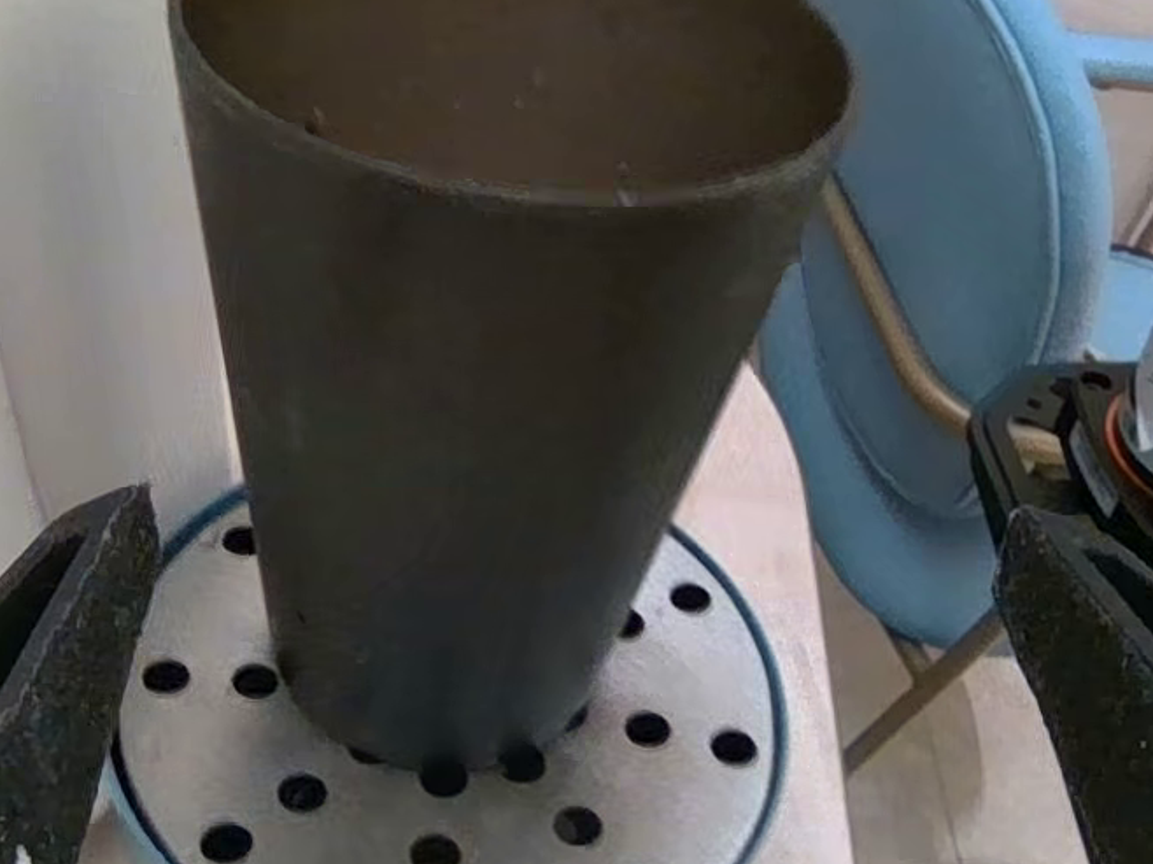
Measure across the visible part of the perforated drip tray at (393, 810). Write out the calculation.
Actual span ≈ 10.4 cm
Edges: (120, 791), (757, 837)
Apparent span = √((757 − 120)² + (837 − 791)²) = 639 px
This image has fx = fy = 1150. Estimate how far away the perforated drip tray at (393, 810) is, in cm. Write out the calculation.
Distance = focal length × actual span ÷ apparent span = 1150 × 10.4 ÷ 639 = 18.7 cm
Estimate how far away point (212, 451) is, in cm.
22.2
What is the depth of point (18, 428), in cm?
14.7
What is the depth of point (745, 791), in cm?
19.6
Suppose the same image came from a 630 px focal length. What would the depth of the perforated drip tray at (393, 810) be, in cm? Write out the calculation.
Distance = focal length × actual span ÷ apparent span = 630 × 10.4 ÷ 639 = 10.3 cm
